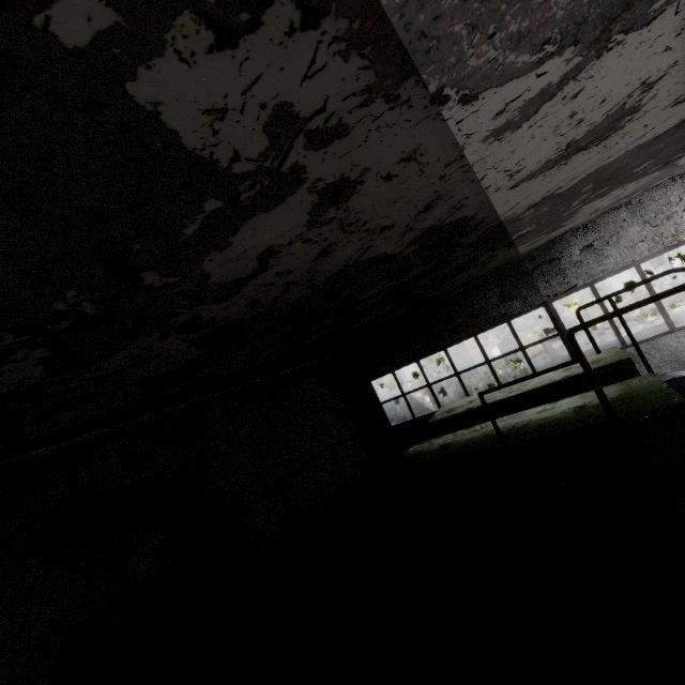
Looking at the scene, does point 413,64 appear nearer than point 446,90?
Yes

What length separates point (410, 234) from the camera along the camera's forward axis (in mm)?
4367

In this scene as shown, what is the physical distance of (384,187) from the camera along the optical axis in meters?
2.87

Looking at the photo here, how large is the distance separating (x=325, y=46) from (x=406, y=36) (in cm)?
42

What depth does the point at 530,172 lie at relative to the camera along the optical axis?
4.13 metres

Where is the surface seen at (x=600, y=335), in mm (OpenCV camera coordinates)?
(21497, -579, 28484)

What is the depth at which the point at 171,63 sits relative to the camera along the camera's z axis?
125 cm

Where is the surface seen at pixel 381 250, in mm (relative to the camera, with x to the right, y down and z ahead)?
(510, -1194, 4469)

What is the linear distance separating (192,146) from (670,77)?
453 cm

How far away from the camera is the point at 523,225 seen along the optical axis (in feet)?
23.1

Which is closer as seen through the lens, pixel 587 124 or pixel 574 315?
pixel 587 124

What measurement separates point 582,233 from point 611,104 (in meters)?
9.88

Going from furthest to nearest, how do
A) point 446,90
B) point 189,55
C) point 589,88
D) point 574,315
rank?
point 574,315, point 589,88, point 446,90, point 189,55

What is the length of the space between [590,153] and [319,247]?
3.89 metres

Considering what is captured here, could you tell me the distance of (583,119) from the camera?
131 inches

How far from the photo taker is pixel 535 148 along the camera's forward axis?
3.49 metres

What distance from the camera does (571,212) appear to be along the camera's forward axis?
8078mm

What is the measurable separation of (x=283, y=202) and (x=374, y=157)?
0.71 meters

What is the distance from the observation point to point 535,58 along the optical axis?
2.13m

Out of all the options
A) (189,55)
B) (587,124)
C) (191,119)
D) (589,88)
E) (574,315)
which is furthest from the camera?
(574,315)

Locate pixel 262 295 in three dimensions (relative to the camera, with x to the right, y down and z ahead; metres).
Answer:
(-0.95, -0.56, 4.09)

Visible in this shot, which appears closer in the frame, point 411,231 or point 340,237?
point 340,237

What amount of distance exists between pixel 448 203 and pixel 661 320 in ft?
97.1
